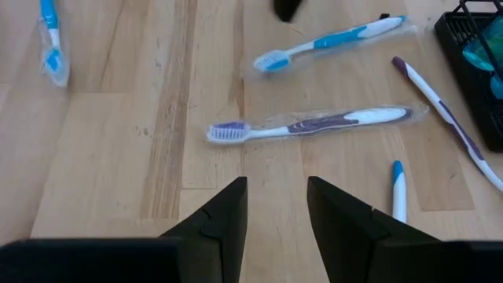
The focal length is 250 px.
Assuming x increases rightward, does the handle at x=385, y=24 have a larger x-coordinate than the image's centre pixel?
yes

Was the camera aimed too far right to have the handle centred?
no

